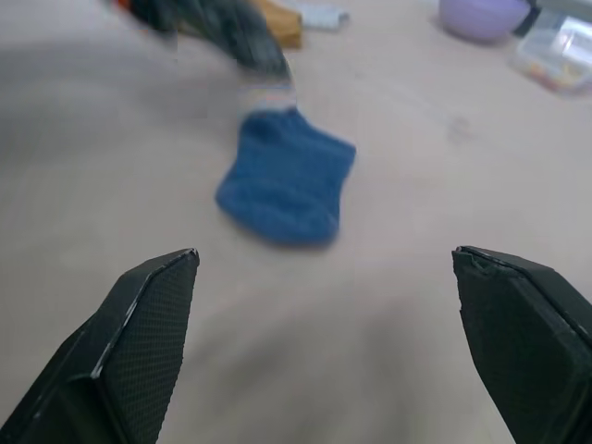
- For the log: distance between the point at (265,164) and the point at (180,325)?
Options: 27.2 centimetres | 17.6 centimetres
- 17.6 centimetres
- For the point at (265,164) and the point at (166,273), which is farther from the camera?
Options: the point at (265,164) | the point at (166,273)
- the point at (265,164)
- Quick one: depth of the point at (483,359)?
Options: 3.9 centimetres | 8.2 centimetres
- 8.2 centimetres
